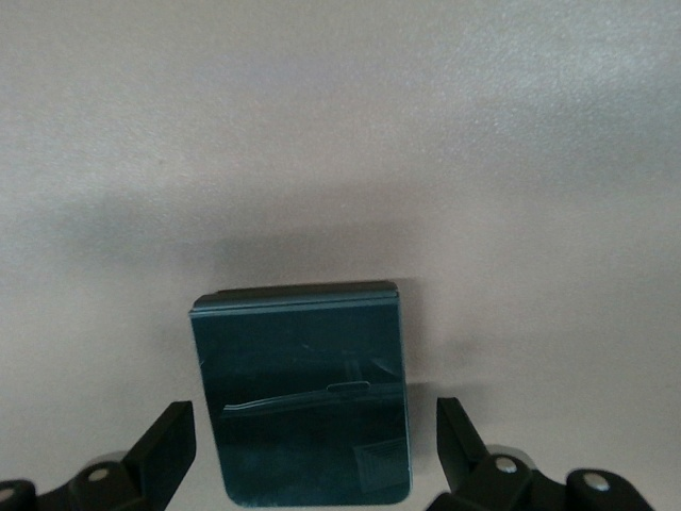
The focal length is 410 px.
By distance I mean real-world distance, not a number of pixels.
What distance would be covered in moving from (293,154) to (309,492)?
0.387 feet

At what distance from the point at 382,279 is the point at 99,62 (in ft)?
0.385

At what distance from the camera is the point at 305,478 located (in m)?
0.144

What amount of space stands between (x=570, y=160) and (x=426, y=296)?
0.209 feet

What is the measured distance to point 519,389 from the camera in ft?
0.492

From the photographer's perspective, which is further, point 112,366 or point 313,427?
point 112,366

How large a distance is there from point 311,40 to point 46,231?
0.115 m

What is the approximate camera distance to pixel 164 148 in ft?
0.451

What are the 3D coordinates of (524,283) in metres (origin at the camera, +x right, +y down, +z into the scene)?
(0.062, 0.009, 0.140)

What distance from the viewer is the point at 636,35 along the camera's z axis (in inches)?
4.74

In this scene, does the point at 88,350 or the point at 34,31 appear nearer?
the point at 34,31

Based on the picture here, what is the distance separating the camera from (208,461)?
0.167 meters

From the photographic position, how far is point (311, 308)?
12.8 cm

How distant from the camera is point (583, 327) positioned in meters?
0.142

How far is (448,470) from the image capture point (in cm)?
13.4

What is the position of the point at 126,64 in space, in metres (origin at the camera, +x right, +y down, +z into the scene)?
(-0.070, -0.062, 0.132)

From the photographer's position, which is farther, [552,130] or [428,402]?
[428,402]
